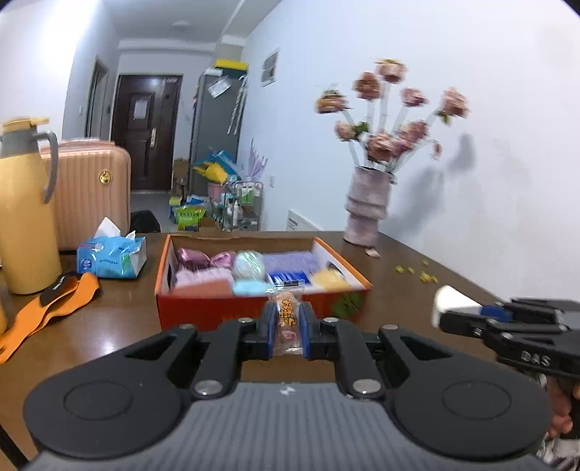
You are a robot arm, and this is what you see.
Pixel (156, 120) is how far from the camera? Use cm. Round it. Use a full sentence.
=> From where the picture was taken, pixel (156, 120) is about 388 cm away.
How far from pixel (322, 107) is pixel (409, 93)? Use cm. Round it. Tell me briefly.
=> distance from pixel (409, 93) to pixel (322, 107) is roughly 23 cm
Pixel (298, 24) — depth? Use cm. Round it. Use a full sentence.
=> From the viewpoint of this photo, pixel (298, 24) is 158 cm away.
Please report the distance between the lens and pixel (214, 250). Use cm. Round it. Tell me briefly.
=> The scene depth at pixel (214, 250) is 54 cm.
What's the distance to pixel (322, 107) from the camera position? Use cm. Round it. Tell me briefly.
=> In camera coordinates, pixel (322, 107) has a depth of 54 cm.
Compute the depth of pixel (465, 53) in camera coordinates. Use cm. Round it. Tell me briefly.
=> Pixel (465, 53) lies at roughly 57 cm from the camera.
For the log: distance between pixel (156, 120) and pixel (465, 53)? Use cm. Round it. Tell me briefly.
=> Pixel (156, 120) and pixel (465, 53) sit about 459 cm from each other.
